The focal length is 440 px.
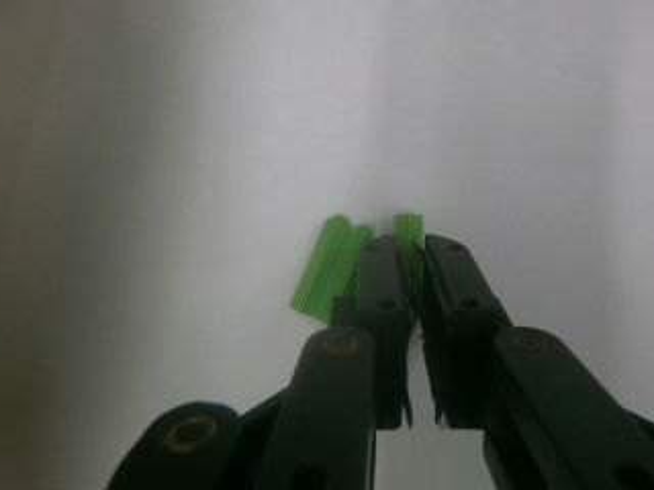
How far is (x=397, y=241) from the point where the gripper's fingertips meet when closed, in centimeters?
0.8

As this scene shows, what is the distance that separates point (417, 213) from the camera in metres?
0.111

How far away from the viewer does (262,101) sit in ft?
0.377

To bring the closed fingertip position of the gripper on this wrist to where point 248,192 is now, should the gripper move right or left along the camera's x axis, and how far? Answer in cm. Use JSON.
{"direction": "left", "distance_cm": 4.0}

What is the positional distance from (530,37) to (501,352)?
0.094 m

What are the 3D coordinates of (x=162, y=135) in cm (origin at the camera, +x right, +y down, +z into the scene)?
(-4.1, -2.8, 11.5)

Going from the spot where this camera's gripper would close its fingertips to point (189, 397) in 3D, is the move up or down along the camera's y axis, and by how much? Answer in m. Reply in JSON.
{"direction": "down", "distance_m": 0.030}

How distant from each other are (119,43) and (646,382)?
6.31 inches

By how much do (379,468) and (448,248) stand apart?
0.057 m

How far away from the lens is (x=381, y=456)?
0.106 m

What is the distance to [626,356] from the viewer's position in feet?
0.347

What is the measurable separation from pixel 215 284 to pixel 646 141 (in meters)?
0.118

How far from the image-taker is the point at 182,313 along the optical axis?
111 mm

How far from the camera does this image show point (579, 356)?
10.6 cm

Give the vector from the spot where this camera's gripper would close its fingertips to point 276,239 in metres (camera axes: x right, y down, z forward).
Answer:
(-0.033, -0.008, 0.001)

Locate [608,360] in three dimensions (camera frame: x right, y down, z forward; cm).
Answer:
(7.1, 2.9, 10.6)

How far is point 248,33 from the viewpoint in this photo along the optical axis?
11.7 cm

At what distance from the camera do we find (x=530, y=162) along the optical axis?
111mm

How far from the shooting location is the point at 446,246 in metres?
0.091

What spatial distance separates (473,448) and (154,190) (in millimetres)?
101

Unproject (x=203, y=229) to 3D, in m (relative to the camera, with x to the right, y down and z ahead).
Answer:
(-0.030, -0.004, 0.113)
